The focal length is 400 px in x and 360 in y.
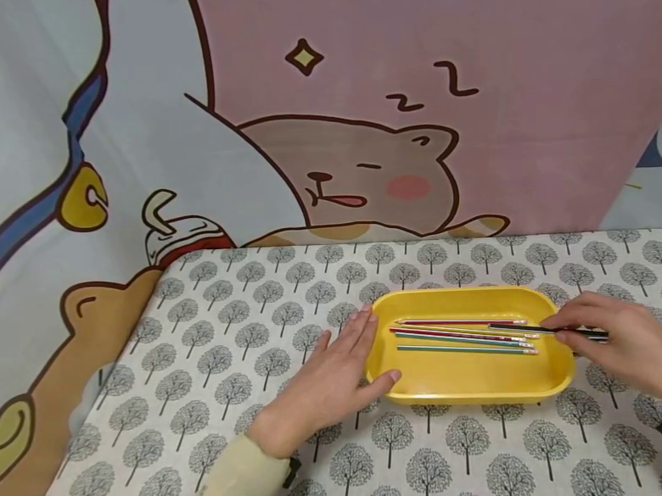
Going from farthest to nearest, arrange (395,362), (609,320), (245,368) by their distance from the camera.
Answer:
1. (245,368)
2. (395,362)
3. (609,320)

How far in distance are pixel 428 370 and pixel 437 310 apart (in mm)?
99

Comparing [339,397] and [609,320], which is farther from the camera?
[339,397]

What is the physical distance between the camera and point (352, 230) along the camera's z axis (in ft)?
2.266

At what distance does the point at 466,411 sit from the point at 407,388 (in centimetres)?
7.9

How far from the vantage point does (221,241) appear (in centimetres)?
76.8

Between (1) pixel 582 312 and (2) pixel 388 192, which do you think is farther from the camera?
(2) pixel 388 192

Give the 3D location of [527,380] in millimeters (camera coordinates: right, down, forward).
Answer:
(243, 182, 459)

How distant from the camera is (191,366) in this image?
60.3 centimetres

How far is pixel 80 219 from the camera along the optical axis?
0.530 metres

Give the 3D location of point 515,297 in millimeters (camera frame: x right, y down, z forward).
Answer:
(260, 77, 532)

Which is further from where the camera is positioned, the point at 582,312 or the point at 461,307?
the point at 461,307

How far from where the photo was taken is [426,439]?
17.66 inches

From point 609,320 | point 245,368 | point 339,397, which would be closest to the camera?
point 609,320

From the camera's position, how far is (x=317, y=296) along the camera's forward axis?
0.646 meters

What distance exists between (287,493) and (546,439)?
11.94 inches

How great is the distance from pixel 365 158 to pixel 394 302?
228mm

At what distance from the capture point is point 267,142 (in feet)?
1.823

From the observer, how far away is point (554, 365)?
0.472 meters

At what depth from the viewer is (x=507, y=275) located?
1.953ft

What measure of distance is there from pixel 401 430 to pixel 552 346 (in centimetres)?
23.2

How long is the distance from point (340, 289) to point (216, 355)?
0.695ft

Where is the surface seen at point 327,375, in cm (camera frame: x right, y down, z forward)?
(-0.4, 15.4, 43.2)
